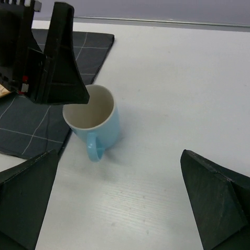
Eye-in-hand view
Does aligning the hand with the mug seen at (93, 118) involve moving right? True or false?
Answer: False.
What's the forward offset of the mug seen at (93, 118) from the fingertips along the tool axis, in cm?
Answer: 16.4
